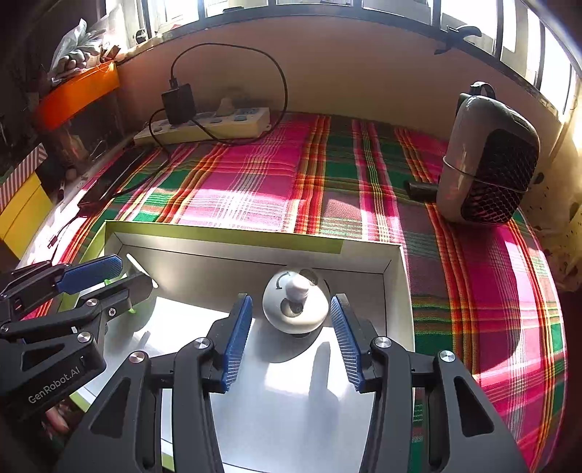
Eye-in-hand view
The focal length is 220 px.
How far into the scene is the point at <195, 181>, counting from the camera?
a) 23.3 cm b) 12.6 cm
a
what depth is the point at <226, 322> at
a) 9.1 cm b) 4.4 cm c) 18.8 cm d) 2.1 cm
a
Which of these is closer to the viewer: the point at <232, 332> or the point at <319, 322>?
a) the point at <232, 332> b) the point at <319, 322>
a
